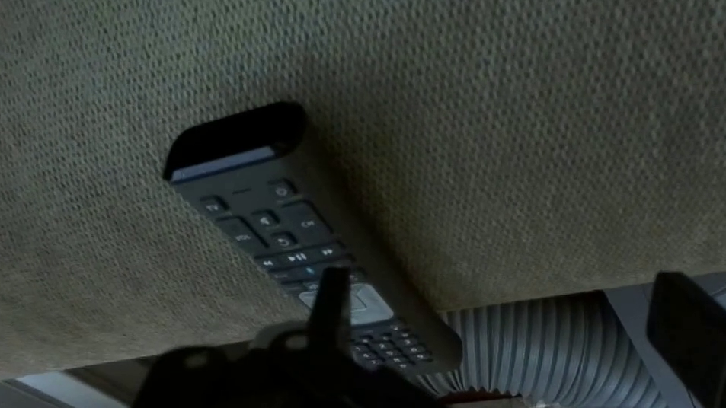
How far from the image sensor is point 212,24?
20.4 cm

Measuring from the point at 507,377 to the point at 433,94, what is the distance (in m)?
0.379

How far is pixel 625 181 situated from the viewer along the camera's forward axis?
20.6cm

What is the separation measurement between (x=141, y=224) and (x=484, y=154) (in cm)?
14.5

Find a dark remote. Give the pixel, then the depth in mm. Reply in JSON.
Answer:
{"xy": [359, 256], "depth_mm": 206}

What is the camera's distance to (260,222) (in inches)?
7.48

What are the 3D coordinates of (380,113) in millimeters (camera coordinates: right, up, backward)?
(7, 33, -204)

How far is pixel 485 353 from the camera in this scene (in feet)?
1.626

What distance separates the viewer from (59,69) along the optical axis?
222 mm

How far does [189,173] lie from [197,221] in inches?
2.46

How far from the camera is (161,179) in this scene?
0.743 ft

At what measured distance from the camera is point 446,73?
0.194 metres

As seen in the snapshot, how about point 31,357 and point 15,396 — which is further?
point 15,396

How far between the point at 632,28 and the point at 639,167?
0.052 metres

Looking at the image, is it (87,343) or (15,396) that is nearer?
(87,343)

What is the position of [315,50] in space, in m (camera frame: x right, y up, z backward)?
(-0.016, 0.053, -0.199)

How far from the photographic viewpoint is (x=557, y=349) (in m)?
0.489

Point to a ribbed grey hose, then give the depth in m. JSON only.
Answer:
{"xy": [550, 347], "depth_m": 0.490}

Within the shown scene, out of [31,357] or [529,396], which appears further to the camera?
[529,396]
